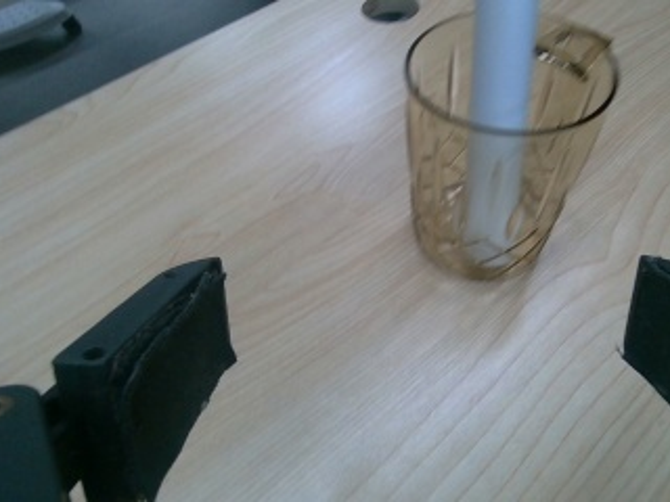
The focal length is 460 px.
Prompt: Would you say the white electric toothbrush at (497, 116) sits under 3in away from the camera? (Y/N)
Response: N

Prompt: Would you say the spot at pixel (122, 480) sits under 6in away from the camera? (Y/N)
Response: Y

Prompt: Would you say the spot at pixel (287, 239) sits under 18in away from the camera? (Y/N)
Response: Y

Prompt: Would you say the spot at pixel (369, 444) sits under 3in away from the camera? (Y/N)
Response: N

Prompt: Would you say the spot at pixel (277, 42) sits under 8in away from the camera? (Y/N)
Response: N

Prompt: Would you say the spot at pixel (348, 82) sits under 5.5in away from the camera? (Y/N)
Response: N

